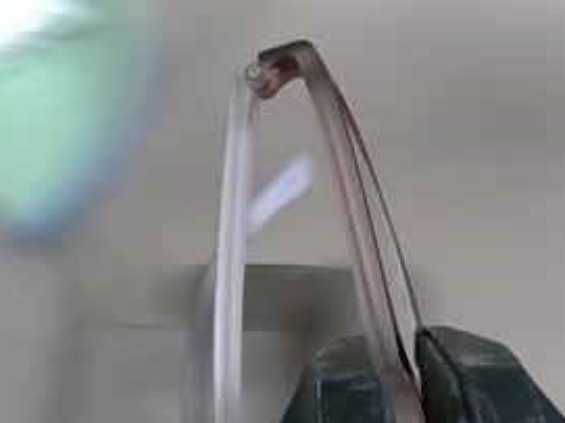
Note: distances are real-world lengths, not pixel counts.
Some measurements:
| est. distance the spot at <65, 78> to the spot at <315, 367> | 21.3 cm |
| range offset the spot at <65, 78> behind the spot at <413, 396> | 18.8 cm |
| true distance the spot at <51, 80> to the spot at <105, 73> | 1.8 cm |
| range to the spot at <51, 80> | 27.5 cm |
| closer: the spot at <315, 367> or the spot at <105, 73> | The spot at <315, 367> |
